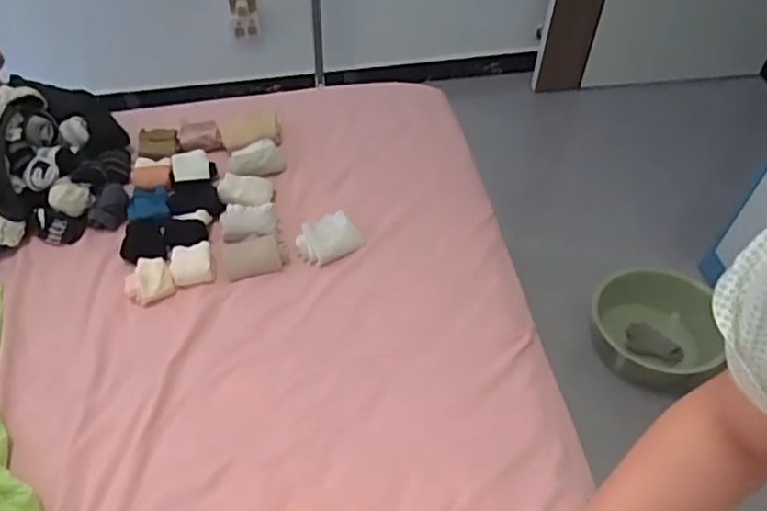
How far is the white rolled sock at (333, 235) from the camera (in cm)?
101.2
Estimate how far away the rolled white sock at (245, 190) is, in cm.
108.6
